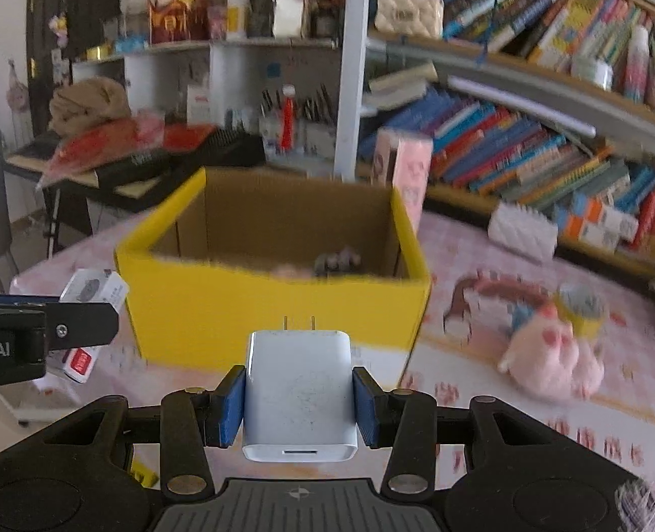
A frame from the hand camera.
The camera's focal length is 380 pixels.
Operator: in the picture how much farther away the pink plush toy at <547, 359> is than the white plug charger at <300, 395>
(in centimetres) Format: JSON
Robot: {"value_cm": 16.3}
Operator: Now find how far the white plug charger at <300, 395> is from the spot at <492, 240>. (in centimetres) Format: JSON
Robot: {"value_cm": 57.4}
Operator: how far apart the spot at <337, 252> and the pink plush toy at <547, 359>
(in centimetres) Format: JSON
Robot: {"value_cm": 28.5}
Operator: How far is the spot at <180, 97> from the spot at <457, 274>? (in centimetres) Format: JSON
Robot: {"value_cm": 113.4}
Operator: Can you tell me which is farther away, the spot at <492, 240> or the spot at <553, 349>? Format: JSON
Robot: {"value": "spot at <492, 240>"}
Operator: depth of the spot at <180, 97>
(in centimetres) Format: JSON
Robot: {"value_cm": 116.6}
Operator: Guess how far the spot at <457, 274> is from the lens. (in centimetres) Format: JSON
Robot: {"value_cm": 51.2}
Operator: From the spot at <535, 235>, how far is the spot at <320, 200>? (in centimetres) Format: JSON
Robot: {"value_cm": 37.3}
